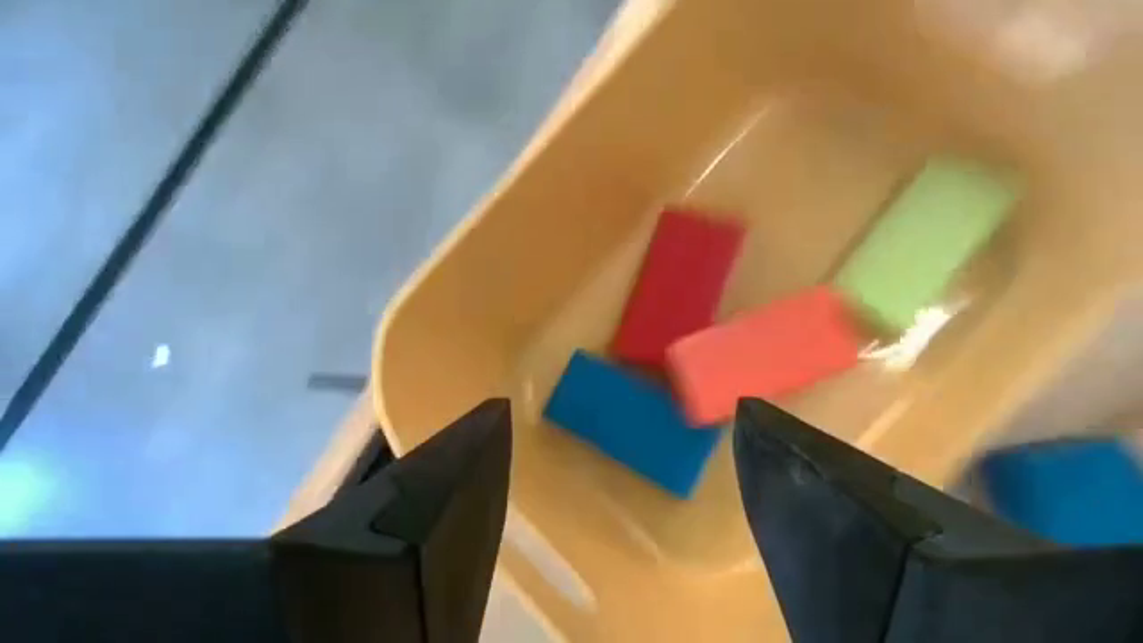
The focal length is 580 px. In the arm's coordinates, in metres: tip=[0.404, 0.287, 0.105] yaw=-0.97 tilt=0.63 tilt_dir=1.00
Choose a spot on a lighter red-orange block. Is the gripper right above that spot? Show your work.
Lighter red-orange block: pixel (768, 350)
Spot straight below the gripper: (680, 441)
Error right in the image ≈ 0.030 m
Error up in the image ≈ 0.028 m
Image right, in the arm's axes = (cos(yaw), sin(yaw)) = (cos(-0.97), sin(-0.97)) = (0.565, -0.825)
Image up, in the arm's axes = (-sin(yaw), cos(yaw)) = (0.825, 0.565)
Move = error right × image right + error up × image up = 0.030 × (0.565, -0.825) + 0.028 × (0.825, 0.565) = (0.040, -0.009) m
New position = tip + move = (0.404, 0.287) + (0.040, -0.009) = (0.444, 0.278) m
Distance to move = √(0.040² + (-0.009)²) = 0.041 m
Lined up (within 0.02 m)? 0.041 ≥ 0.02, so no
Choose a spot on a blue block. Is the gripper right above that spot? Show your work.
Blue block: pixel (629, 420)
Spot straight below the gripper: (680, 441)
Error right in the image ≈ -0.018 m
Error up in the image ≈ 0.007 m
Image right, in the arm's axes = (cos(yaw), sin(yaw)) = (cos(-0.97), sin(-0.97)) = (0.565, -0.825)
Image up, in the arm's axes = (-sin(yaw), cos(yaw)) = (0.825, 0.565)
Move = error right × image right + error up × image up = -0.018 × (0.565, -0.825) + 0.007 × (0.825, 0.565) = (-0.004, 0.019) m
New position = tip + move = (0.404, 0.287) + (-0.004, 0.019) = (0.400, 0.306) m
Distance to move = √((-0.004)² + 0.019²) = 0.019 m
Lined up (within 0.02 m)? 0.019 < 0.02, so yes
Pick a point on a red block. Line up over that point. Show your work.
Red block: pixel (679, 283)
Spot straight below the gripper: (680, 441)
Error right in the image ≈ 0.002 m
Error up in the image ≈ 0.054 m
Image right, in the arm's axes = (cos(yaw), sin(yaw)) = (cos(-0.97), sin(-0.97)) = (0.565, -0.825)
Image up, in the arm's axes = (-sin(yaw), cos(yaw)) = (0.825, 0.565)
Move = error right × image right + error up × image up = 0.002 × (0.565, -0.825) + 0.054 × (0.825, 0.565) = (0.046, 0.029) m
New position = tip + move = (0.404, 0.287) + (0.046, 0.029) = (0.450, 0.316) m
Distance to move = √(0.046² + 0.029²) = 0.054 m
Lined up to begin with (within 0.02 m)? 0.054 ≥ 0.02, so no
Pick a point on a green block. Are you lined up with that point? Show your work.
Green block: pixel (926, 240)
Spot straight below the gripper: (680, 441)
Error right in the image ≈ 0.082 m
Error up in the image ≈ 0.064 m
Image right, in the arm's axes = (cos(yaw), sin(yaw)) = (cos(-0.97), sin(-0.97)) = (0.565, -0.825)
Image up, in the arm's axes = (-sin(yaw), cos(yaw)) = (0.825, 0.565)
Move = error right × image right + error up × image up = 0.082 × (0.565, -0.825) + 0.064 × (0.825, 0.565) = (0.099, -0.031) m
New position = tip + move = (0.404, 0.287) + (0.099, -0.031) = (0.503, 0.256) m
Distance to move = √(0.099² + (-0.031)²) = 0.104 m
Lined up (within 0.02 m)? 0.104 ≥ 0.02, so no
